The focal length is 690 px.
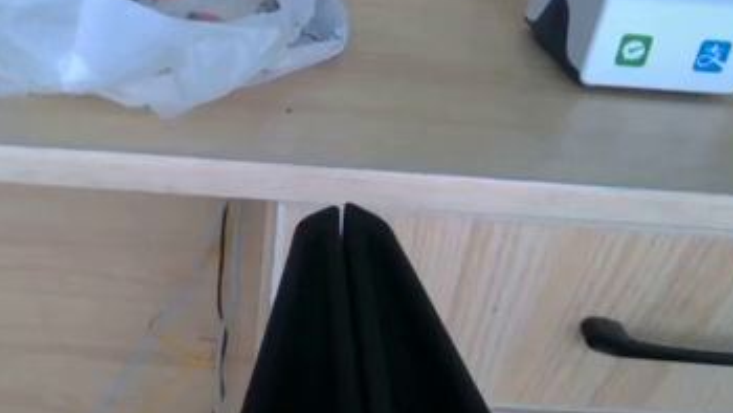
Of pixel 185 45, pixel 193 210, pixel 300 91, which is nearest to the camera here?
pixel 185 45

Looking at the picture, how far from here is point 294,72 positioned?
1.158ft

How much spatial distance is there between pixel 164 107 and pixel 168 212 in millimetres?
617

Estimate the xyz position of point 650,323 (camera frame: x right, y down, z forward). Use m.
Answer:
(0.140, 0.060, 0.357)

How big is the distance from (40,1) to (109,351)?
85.5 centimetres

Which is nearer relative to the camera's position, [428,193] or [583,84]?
[428,193]

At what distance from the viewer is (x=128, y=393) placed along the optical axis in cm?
104.2

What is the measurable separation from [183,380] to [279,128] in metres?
0.822

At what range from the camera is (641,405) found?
0.391 metres

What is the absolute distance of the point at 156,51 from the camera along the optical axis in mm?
252

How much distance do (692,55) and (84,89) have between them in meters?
0.303

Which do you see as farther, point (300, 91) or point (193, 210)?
point (193, 210)

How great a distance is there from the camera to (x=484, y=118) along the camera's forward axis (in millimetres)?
344

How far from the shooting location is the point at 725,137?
1.160ft

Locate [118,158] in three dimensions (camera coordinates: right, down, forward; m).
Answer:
(-0.108, -0.021, 0.282)

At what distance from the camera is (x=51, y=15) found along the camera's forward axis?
0.241 m

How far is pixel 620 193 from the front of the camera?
0.309 m

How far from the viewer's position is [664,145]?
1.114ft

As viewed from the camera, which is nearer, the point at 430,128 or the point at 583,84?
the point at 430,128

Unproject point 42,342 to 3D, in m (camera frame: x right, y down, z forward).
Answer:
(-0.497, 0.207, 0.974)

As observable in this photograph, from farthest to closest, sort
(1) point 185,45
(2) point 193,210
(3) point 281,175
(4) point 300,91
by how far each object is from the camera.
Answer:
(2) point 193,210, (4) point 300,91, (3) point 281,175, (1) point 185,45

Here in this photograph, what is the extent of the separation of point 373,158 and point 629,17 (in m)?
0.156

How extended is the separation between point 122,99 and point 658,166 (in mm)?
237
